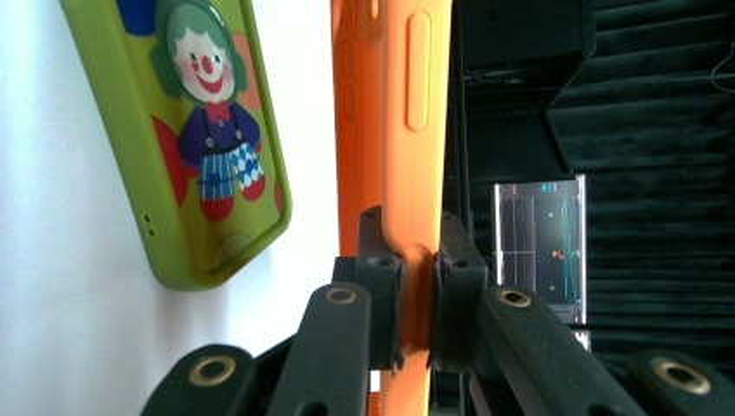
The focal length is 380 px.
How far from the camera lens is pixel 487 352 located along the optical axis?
69 mm

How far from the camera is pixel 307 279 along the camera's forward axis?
8.92 inches

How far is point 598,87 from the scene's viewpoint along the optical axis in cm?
231.3

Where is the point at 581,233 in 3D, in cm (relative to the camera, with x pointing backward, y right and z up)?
(-151.6, 86.5, -10.2)

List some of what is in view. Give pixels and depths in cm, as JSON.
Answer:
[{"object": "orange phone case", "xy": [403, 130], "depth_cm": 7.1}, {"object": "green phone case", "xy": [195, 130], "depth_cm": 12.1}]

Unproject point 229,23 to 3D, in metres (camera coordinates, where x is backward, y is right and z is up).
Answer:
(-0.142, -0.052, 0.070)

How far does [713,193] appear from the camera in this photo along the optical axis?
2246mm

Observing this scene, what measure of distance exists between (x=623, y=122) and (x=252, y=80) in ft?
8.99

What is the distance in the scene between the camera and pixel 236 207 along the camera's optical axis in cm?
14.1

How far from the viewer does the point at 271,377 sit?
6.2 centimetres

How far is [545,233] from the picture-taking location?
154.9cm

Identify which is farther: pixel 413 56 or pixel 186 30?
pixel 186 30

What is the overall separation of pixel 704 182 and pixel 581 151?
28.17 inches

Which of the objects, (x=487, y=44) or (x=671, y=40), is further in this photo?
(x=671, y=40)

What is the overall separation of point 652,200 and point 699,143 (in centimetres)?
41.2

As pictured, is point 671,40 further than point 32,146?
Yes

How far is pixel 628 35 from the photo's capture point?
2.25 meters

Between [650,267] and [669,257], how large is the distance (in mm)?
123
